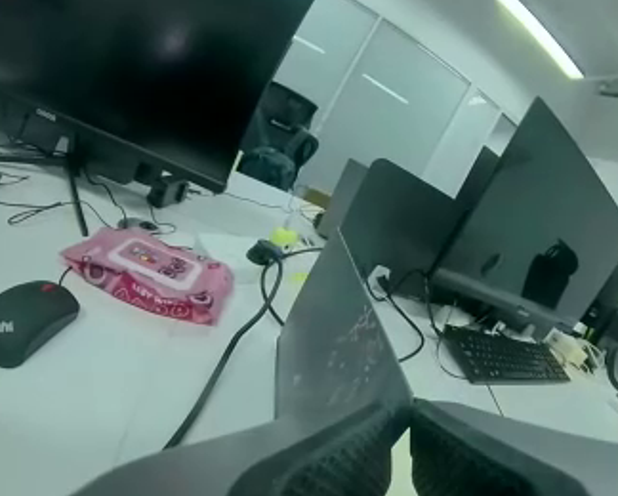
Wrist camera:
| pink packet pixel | (147,275) |
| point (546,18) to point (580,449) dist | 436 cm. |
